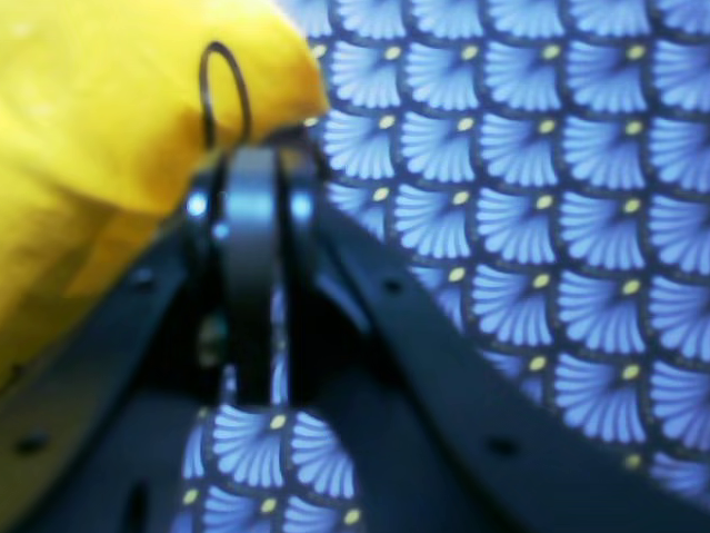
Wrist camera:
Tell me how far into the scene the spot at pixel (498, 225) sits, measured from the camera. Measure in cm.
22

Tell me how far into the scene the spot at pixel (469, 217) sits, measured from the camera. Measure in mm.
222

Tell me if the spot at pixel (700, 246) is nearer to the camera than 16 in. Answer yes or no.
yes

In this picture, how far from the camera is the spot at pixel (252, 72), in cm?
17

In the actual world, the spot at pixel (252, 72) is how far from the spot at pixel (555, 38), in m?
0.12

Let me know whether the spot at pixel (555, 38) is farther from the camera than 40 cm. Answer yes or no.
no

